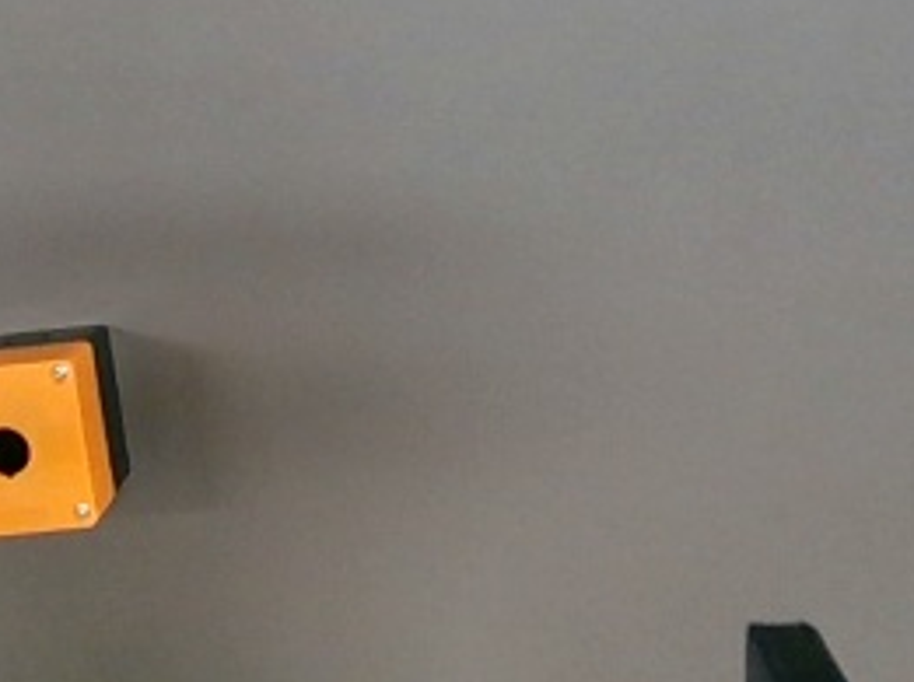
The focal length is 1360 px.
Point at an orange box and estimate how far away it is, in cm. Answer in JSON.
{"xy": [22, 424], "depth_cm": 59.0}
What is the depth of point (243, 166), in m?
0.637
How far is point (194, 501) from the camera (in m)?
0.660
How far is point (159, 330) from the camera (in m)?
0.649
